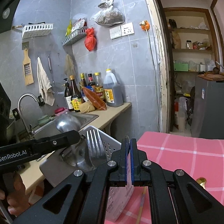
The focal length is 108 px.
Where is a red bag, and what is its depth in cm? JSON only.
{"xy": [90, 39], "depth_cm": 58.9}
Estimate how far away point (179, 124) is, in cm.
150.7
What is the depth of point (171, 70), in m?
1.260
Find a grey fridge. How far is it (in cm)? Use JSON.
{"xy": [218, 108], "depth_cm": 73.2}
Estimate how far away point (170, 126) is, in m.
1.506
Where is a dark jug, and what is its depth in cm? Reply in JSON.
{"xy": [112, 89], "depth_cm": 65.2}
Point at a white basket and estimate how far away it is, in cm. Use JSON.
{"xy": [106, 145], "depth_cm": 17.1}
